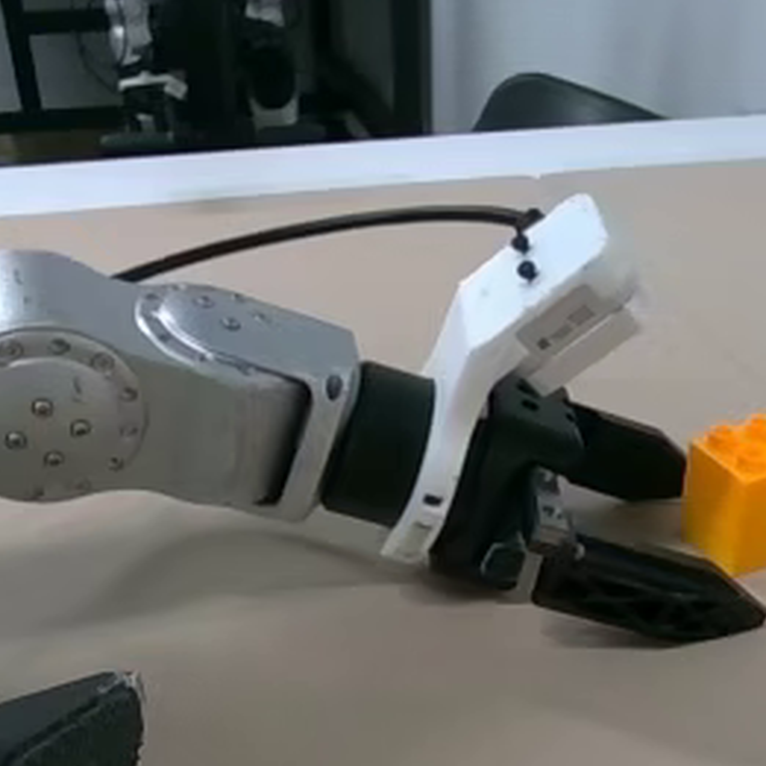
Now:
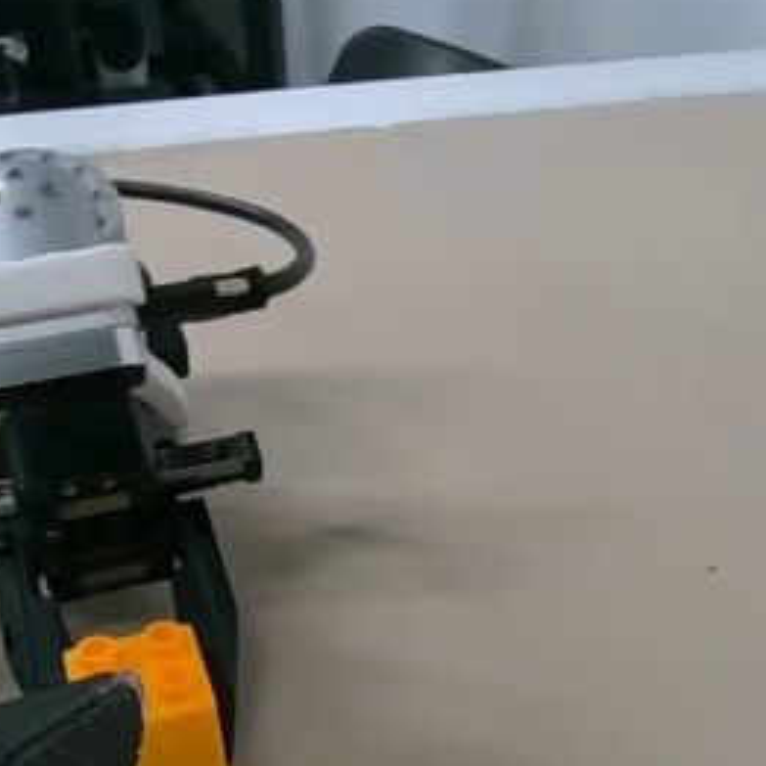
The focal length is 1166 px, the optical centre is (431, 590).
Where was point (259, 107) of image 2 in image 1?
[410, 153]
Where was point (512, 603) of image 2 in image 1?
[654, 688]
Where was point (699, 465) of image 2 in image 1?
out of view
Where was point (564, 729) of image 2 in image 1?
out of view
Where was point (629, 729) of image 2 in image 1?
out of view
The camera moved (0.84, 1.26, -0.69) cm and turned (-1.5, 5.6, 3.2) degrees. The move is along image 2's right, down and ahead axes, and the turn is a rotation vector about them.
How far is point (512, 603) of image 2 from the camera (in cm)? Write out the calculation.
Match in image 1: (654, 688)
Lens distortion: small
Corrected for the turn = (654, 688) rotated by (1.5, -5.6, -3.2) degrees = (542, 647)
Disparity in y = 647 - 603 = 44 px
Pixels from centre = 647 - 590 = 57 px
Depth = (focal length * move down - pixels from centre * move ahead) / disparity = (1166 * 1.26 - 57 * (-0.69)) / 44 = (1469.16 - (-39.33)) / 44 = 1508.49 / 44 = 34.3 cm
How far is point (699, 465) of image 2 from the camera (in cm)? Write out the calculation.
Match in image 1: out of view, so can't triangulate
Estimated depth ≈ 41.3 cm
